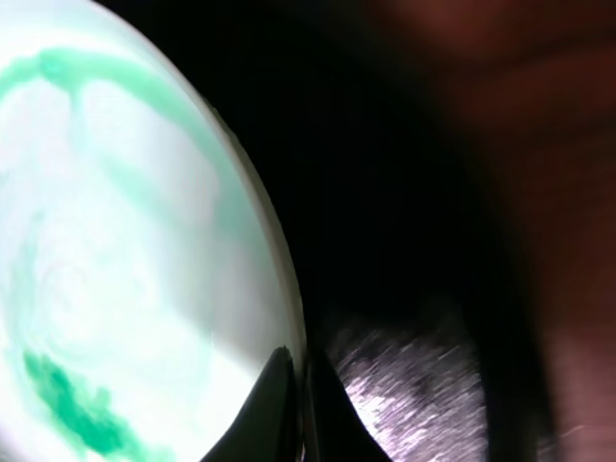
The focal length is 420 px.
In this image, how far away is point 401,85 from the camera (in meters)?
0.119

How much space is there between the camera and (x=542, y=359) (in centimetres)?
11.5

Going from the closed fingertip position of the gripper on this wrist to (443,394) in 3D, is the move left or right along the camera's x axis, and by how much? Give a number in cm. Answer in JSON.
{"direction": "right", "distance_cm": 4.3}

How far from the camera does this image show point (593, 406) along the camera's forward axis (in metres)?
0.112

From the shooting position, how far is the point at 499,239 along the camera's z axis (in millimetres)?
115

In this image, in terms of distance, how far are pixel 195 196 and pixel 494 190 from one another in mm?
81

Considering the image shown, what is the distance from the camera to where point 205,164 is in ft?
0.364

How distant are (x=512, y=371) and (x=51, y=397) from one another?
0.492 feet

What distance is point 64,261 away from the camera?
12.9 centimetres

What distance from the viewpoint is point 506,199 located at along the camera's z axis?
11.4 centimetres

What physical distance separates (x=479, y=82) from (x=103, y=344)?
0.136 m

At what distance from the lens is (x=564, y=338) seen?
116mm

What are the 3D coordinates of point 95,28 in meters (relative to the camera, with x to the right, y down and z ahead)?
(-0.058, -0.055, 0.111)

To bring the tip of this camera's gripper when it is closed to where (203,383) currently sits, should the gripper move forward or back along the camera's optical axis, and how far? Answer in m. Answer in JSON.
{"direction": "forward", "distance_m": 0.024}

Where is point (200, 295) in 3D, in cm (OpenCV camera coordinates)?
(-3.0, 1.8, 11.5)

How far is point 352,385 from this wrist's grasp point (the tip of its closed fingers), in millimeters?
40

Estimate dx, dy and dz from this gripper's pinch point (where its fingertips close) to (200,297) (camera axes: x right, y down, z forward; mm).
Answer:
(-26, -16, 20)

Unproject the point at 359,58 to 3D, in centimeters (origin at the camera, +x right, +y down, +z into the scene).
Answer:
(1.5, -5.0, 12.2)

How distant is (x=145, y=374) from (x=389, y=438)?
0.077 metres

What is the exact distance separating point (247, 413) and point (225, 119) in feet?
0.313

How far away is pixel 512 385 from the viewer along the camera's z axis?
11.7 cm
